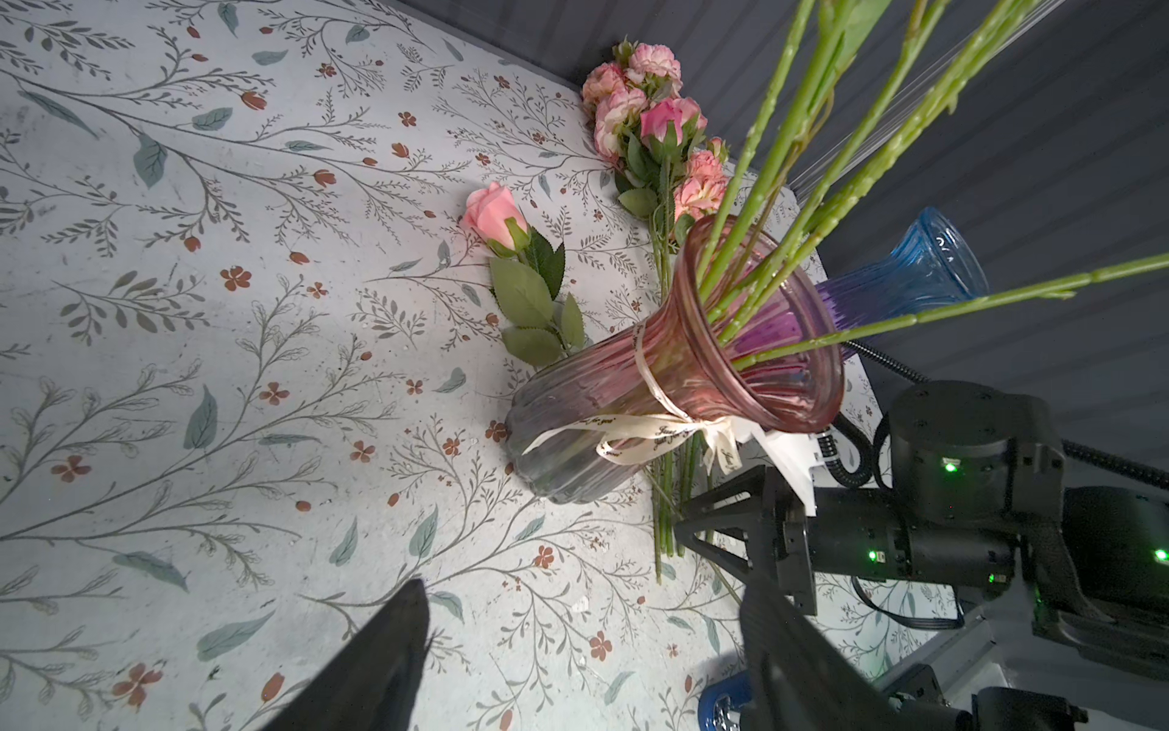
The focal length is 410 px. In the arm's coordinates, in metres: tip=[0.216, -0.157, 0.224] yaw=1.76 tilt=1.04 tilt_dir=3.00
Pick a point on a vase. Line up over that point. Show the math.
Vase: pixel (789, 391)
Spot straight below the gripper: (415, 602)
Offset right in the picture ≈ 0.119 m
Offset up in the picture ≈ 0.081 m
Picture right, in the arm's axes = (cos(yaw), sin(yaw)) = (cos(1.76), sin(1.76)) = (-0.188, 0.982)
Picture up, in the arm's axes = (-sin(yaw), cos(yaw)) = (-0.982, -0.188)
Move = offset right · picture right + offset up · picture up = 0.119 · (-0.188, 0.982) + 0.081 · (-0.982, -0.188) = (-0.102, 0.102) m
New position = tip + move = (0.216, -0.157) + (-0.102, 0.102) = (0.114, -0.055) m
Distance to move = √((-0.102)² + 0.102²) = 0.144 m
Lined up before moving (within 0.02 m)? 0.144 ≥ 0.02, so no
